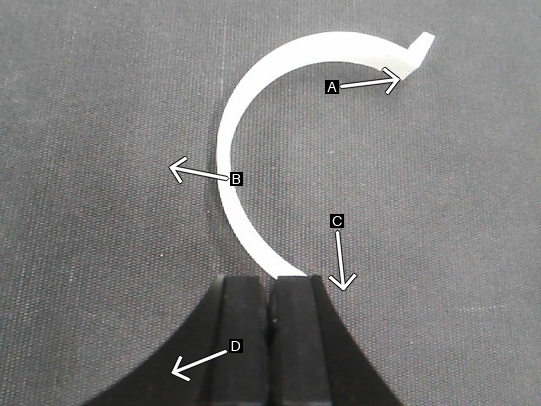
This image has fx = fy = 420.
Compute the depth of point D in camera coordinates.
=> Approximately 0.071 m.
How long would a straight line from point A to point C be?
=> Approximately 0.142 m.
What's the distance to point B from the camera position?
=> Approximately 0.248 m.
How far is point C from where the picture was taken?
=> Approximately 0.243 m.
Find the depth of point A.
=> Approximately 0.279 m.
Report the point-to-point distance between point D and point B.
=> Approximately 0.186 m.
